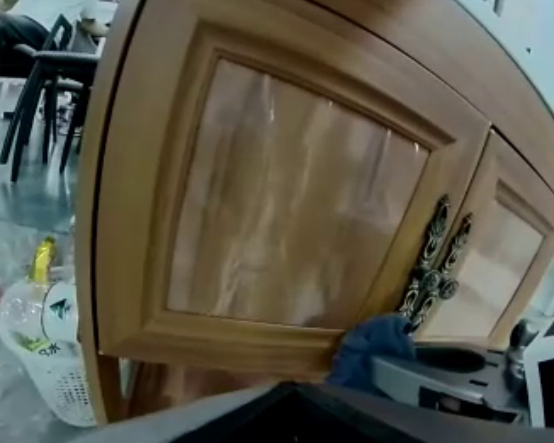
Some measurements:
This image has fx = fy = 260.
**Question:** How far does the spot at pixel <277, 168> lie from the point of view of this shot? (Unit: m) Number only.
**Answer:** 0.170

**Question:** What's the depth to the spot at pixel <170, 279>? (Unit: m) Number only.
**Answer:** 0.174

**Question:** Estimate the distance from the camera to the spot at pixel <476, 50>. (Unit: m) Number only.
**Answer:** 0.160

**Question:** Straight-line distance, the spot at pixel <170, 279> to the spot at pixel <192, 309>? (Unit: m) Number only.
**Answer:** 0.031

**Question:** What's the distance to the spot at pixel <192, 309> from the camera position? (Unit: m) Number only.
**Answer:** 0.186

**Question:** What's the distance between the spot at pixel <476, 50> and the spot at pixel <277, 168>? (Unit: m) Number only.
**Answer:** 0.194

